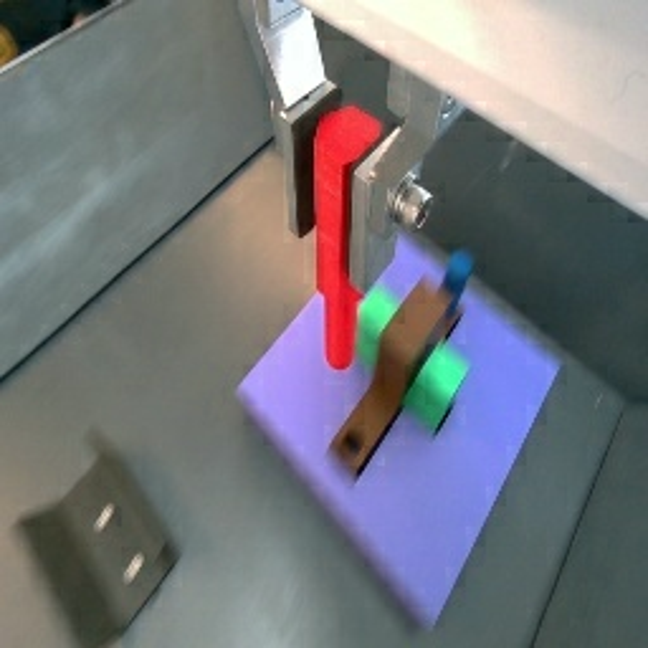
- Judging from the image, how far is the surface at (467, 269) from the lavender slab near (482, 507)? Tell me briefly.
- Around 15.9 cm.
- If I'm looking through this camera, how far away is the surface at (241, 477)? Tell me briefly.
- The surface at (241, 477) sits about 40.6 cm away.
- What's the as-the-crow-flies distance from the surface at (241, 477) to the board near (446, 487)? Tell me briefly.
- The distance is about 20.1 cm.
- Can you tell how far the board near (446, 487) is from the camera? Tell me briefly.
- The depth is 34.8 cm.
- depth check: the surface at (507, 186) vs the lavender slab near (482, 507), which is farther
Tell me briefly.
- The surface at (507, 186) is the farther one.
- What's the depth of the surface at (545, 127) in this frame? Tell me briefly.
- 6.4 cm, roughly.
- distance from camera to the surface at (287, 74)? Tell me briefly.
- Looks like 12.3 cm.
